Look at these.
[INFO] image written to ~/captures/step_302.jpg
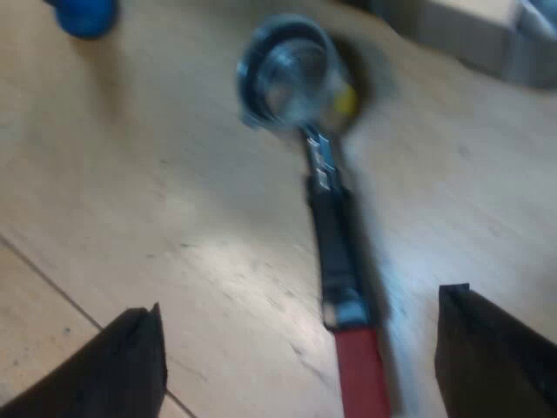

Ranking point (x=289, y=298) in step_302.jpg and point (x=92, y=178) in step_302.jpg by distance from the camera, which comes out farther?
point (x=92, y=178) in step_302.jpg
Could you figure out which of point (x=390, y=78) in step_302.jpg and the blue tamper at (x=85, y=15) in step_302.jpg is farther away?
the blue tamper at (x=85, y=15) in step_302.jpg
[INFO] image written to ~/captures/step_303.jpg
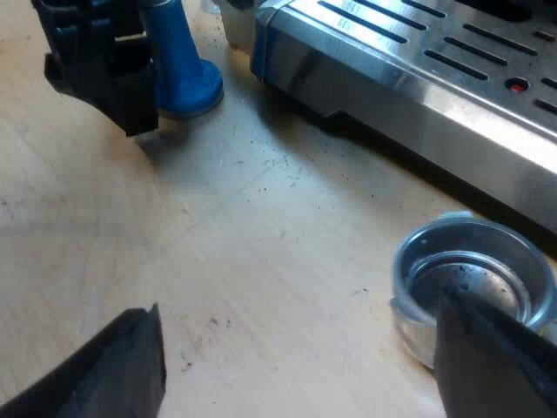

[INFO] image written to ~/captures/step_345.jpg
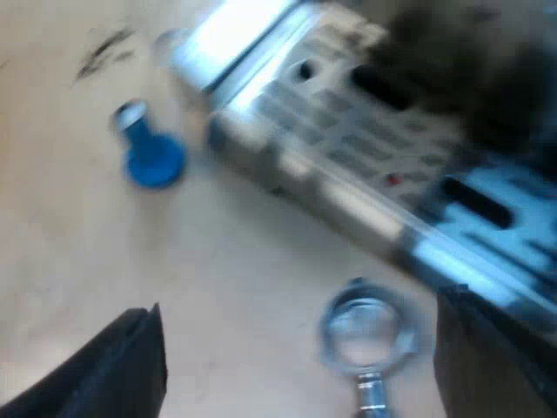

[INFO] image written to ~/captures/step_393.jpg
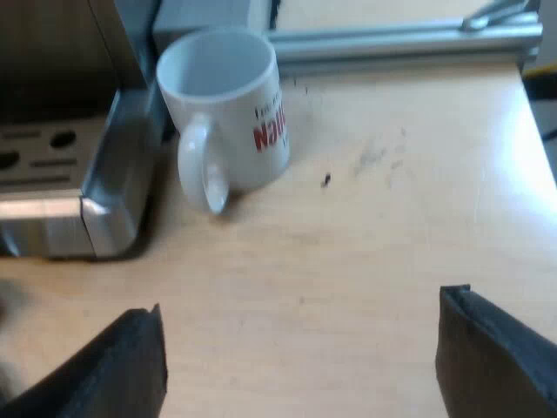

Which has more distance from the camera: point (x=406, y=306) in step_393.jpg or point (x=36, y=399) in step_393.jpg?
point (x=406, y=306) in step_393.jpg
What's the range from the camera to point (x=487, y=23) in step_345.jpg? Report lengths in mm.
329 millimetres
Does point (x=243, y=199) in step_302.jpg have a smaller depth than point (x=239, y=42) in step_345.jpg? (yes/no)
yes
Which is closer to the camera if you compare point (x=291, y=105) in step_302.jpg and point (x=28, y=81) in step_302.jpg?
point (x=291, y=105) in step_302.jpg
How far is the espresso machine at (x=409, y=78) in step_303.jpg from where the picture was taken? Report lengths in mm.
258 millimetres
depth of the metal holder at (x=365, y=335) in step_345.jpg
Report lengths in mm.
383 millimetres
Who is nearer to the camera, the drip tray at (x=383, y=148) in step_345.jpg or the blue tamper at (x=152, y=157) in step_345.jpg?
the drip tray
